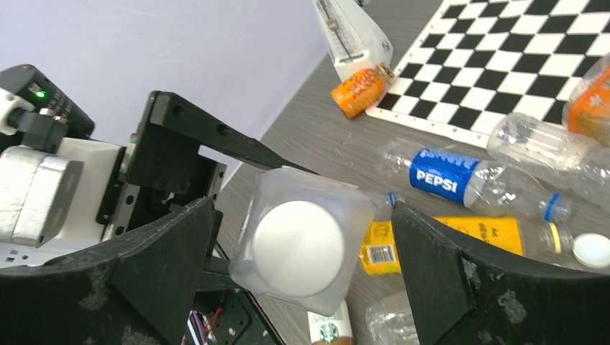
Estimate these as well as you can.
1. Using the usual image convention with the origin at the top-left corner, which has a smaller row index: the bottle located at <488, 186> or the white cap located at <297, 241>?
the bottle
2. The arm nudges the white cap located at <297, 241> directly toward the bottle located at <488, 186>. In which image direction does the white cap located at <297, 241> move, left or right?
right
3. Would shifting the white cap located at <297, 241> a little to the right in the picture bring it closer to the bottle located at <488, 186> there?
yes
4. Reading the picture as a north-up map, is the white cap located at <297, 241> further north than the bottle located at <488, 186>?
no
